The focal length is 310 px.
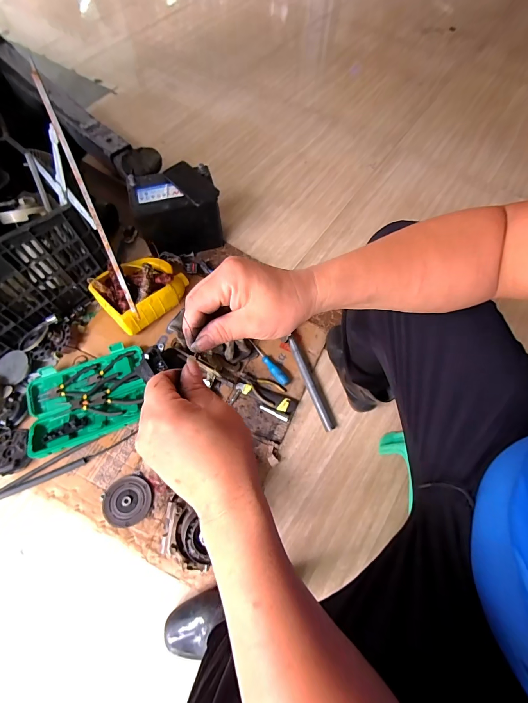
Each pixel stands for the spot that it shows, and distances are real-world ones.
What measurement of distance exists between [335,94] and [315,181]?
24.81 inches

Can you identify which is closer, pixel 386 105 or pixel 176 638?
pixel 176 638

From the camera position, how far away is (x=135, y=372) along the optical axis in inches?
30.85

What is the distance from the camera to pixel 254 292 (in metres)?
0.25

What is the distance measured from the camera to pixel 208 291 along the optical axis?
9.89 inches

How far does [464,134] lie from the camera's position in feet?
4.47

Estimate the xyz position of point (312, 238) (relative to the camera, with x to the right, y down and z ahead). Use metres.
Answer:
(0.164, -0.383, 1.048)

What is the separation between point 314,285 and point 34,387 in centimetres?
84.9

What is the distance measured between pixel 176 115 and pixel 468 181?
1.22m

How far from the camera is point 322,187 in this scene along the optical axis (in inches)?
45.62

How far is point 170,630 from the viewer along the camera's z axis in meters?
0.59

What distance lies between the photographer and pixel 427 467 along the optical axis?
15.95 inches

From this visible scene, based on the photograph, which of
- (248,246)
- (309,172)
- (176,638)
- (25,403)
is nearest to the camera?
(176,638)

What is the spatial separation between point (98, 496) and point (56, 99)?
1302 mm

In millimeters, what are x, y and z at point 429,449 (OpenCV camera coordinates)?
(217, 128, 399)

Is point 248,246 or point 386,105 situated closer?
point 248,246

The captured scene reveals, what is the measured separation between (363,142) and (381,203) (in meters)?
0.37

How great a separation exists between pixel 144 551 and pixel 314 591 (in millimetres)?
376

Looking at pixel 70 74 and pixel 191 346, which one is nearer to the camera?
pixel 191 346

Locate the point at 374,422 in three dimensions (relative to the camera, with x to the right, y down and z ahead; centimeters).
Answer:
(28.5, 18.4, 78.8)

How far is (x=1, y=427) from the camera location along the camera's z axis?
29.27 inches

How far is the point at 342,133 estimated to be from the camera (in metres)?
1.33

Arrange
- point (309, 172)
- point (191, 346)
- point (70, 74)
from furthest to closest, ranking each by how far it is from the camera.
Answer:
point (70, 74) > point (309, 172) > point (191, 346)
